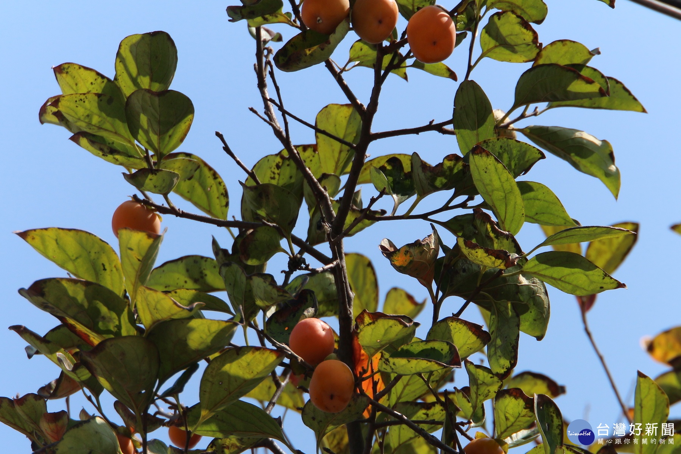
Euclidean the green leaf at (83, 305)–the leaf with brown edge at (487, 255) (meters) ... 0.382
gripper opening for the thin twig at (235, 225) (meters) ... 0.007
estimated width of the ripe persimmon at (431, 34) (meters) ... 0.052
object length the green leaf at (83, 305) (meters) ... 0.108
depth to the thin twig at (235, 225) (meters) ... 0.860
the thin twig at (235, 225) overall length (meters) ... 0.233
